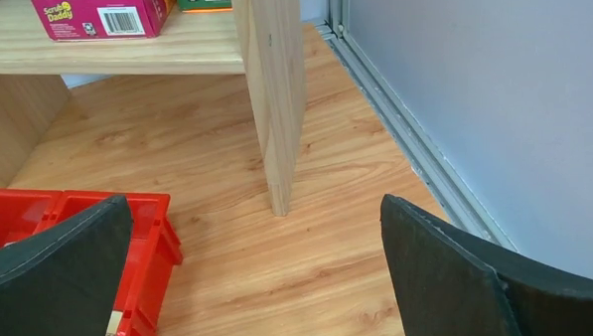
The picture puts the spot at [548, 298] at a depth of 6.8cm.
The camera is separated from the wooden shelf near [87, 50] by 34.9cm.
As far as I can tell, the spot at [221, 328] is 40.7cm from the camera.
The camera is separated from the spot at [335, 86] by 62.1cm.
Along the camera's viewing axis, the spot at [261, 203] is 49.9cm out.
